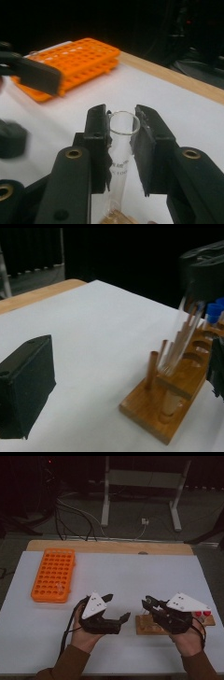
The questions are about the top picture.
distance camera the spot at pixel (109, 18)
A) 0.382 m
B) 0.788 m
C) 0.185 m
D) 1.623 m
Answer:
D)
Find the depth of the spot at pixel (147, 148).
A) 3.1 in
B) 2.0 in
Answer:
A)
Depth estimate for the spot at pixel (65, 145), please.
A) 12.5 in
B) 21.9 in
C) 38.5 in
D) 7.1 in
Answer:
A)
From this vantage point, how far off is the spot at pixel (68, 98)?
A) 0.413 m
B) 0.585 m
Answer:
A)
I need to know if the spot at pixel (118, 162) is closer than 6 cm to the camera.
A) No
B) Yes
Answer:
A)
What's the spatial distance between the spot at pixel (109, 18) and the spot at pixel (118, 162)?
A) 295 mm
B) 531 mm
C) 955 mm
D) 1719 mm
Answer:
D)
